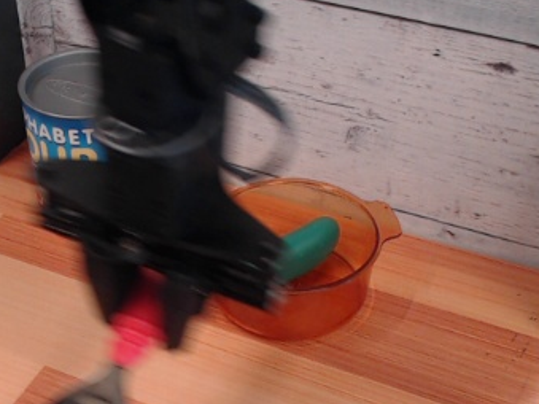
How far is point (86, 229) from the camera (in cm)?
36.1
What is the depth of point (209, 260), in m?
0.353
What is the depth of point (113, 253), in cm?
36.3
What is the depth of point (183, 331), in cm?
37.5
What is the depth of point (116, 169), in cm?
32.7
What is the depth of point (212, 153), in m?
0.346
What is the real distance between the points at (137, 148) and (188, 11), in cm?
5.2
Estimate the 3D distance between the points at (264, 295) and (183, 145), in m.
0.069
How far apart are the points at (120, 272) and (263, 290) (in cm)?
6.1
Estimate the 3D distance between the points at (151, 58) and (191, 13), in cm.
2.3
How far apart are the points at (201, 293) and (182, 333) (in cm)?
2.3
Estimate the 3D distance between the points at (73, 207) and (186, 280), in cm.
5.8
